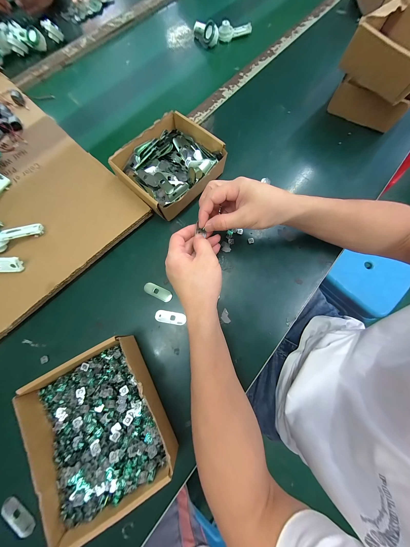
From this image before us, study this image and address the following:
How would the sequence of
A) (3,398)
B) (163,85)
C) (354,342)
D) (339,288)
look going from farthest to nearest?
(339,288) → (163,85) → (354,342) → (3,398)

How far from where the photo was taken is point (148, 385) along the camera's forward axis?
0.738ft

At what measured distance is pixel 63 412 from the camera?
0.756 ft

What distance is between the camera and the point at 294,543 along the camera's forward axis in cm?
14.3

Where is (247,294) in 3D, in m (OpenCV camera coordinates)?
(0.073, 0.035, 0.299)

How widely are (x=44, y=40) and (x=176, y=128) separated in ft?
1.630

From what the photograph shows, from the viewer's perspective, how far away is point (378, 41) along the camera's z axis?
277 millimetres

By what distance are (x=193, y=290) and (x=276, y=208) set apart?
147mm

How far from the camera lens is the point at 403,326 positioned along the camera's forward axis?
247 millimetres

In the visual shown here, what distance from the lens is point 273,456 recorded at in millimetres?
370

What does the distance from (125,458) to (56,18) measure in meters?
1.108

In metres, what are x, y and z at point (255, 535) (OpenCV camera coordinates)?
(0.048, 0.247, 0.164)

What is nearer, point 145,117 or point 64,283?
point 64,283

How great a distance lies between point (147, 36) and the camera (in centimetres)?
49.4

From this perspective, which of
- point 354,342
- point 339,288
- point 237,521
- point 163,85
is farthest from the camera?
point 339,288

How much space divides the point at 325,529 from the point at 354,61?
641 mm

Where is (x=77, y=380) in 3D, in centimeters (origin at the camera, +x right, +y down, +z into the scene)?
(-17.2, 14.5, 23.6)

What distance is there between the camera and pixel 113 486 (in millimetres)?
196

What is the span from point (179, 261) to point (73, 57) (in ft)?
2.273

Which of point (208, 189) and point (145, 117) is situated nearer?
point (208, 189)

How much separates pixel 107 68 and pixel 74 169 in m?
0.360

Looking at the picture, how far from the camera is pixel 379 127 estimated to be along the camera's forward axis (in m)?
0.378
